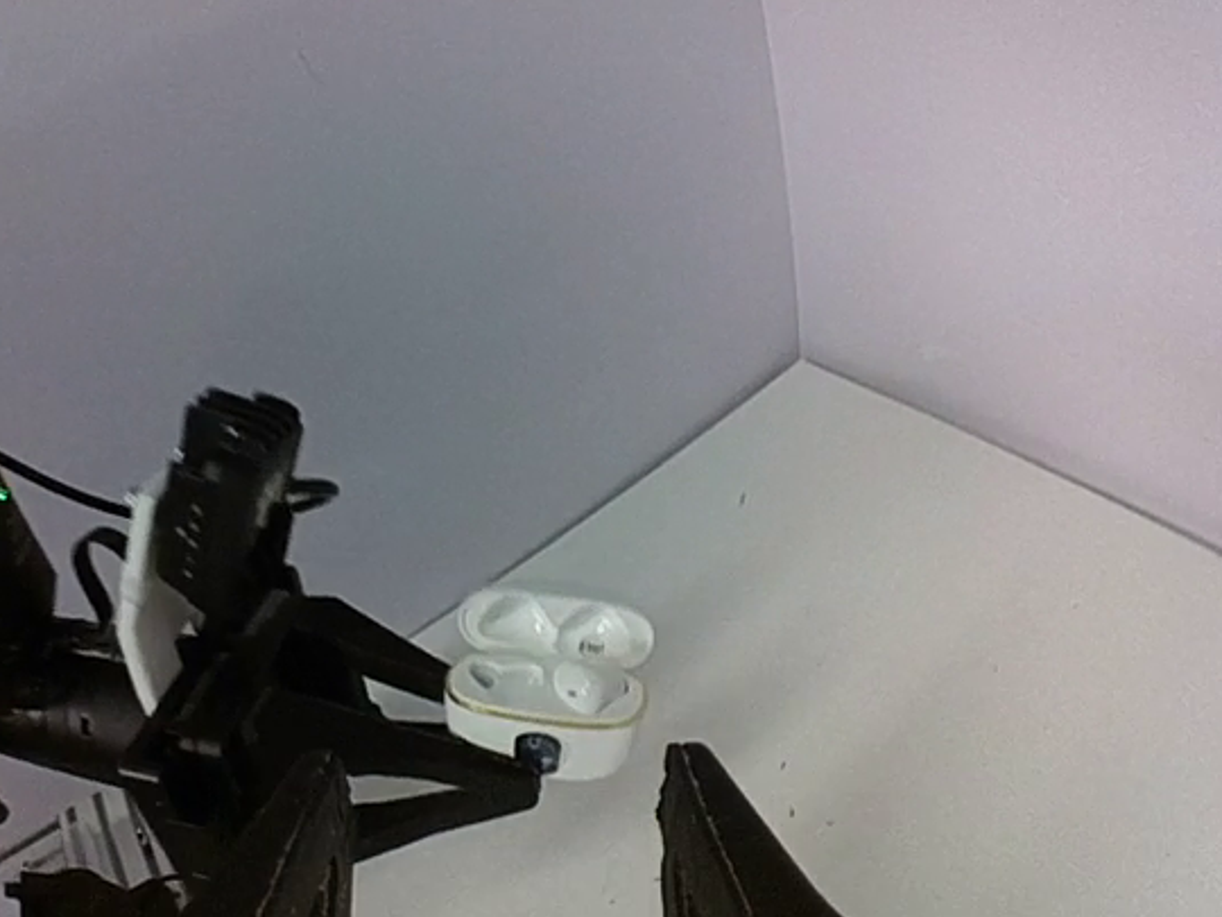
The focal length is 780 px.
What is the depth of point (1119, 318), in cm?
47.1
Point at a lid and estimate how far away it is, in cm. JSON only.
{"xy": [498, 619], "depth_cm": 21.5}
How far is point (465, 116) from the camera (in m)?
0.494
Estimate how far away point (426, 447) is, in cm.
57.1
